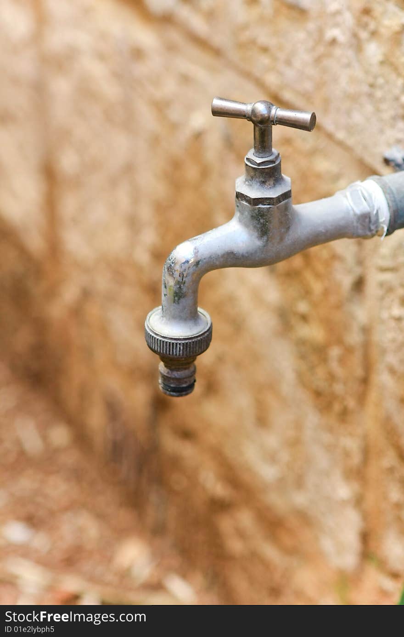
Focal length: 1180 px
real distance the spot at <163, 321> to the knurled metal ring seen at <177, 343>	0.7 inches
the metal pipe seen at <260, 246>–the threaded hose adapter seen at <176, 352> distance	2.6 inches
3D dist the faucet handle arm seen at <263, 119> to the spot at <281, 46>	7.6 inches
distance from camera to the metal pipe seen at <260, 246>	22.8 inches
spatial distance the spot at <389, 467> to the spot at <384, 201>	8.6 inches
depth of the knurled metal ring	22.5 inches
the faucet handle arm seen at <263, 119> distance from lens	21.3 inches
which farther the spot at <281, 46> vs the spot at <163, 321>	the spot at <281, 46>
